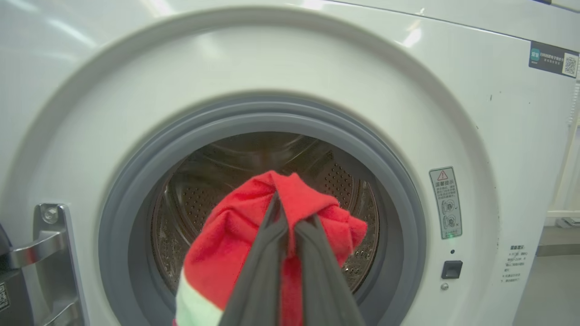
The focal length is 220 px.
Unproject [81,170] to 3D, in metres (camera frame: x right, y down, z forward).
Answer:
(-0.192, -0.004, 0.192)

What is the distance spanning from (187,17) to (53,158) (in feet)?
0.571

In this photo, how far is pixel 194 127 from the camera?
0.627ft

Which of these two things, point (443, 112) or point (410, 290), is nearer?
point (443, 112)

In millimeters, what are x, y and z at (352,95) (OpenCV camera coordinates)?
(55, -71, 196)

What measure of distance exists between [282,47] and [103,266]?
27.1 centimetres

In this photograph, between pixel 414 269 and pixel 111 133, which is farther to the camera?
pixel 414 269

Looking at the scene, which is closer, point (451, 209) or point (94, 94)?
point (94, 94)

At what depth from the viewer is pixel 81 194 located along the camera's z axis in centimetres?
19.6

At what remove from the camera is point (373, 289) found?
275 millimetres

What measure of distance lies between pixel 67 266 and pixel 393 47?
0.367 m

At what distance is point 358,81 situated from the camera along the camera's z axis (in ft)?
0.639

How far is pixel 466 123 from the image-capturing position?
200mm

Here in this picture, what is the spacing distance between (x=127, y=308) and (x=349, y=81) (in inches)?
12.57

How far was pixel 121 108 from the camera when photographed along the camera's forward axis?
184 millimetres

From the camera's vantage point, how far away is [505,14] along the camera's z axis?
178mm

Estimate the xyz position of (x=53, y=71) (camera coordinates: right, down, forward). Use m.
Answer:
(-0.199, -0.086, 0.169)

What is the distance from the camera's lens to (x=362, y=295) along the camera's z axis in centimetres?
28.4

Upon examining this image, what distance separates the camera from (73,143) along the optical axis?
0.608ft

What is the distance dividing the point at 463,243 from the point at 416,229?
6.5cm

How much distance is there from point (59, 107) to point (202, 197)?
1.326ft
